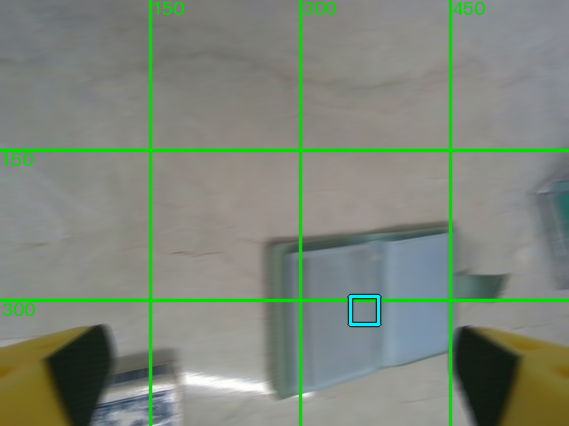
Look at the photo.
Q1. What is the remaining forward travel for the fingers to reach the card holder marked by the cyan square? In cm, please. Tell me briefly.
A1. Roughly 11.7 cm.

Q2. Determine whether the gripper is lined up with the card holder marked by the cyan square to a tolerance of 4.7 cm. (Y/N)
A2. N.

